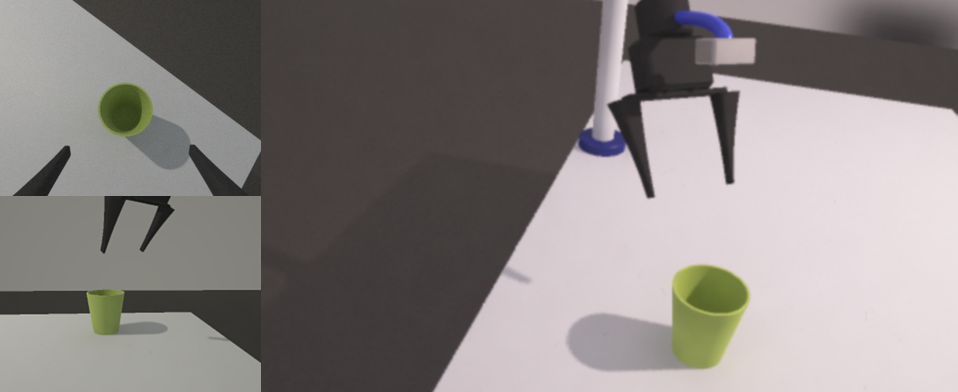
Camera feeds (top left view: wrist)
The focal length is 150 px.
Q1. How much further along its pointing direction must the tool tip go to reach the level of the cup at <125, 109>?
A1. I'd say 18.9 cm.

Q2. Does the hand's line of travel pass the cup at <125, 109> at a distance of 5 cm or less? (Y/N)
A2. Y

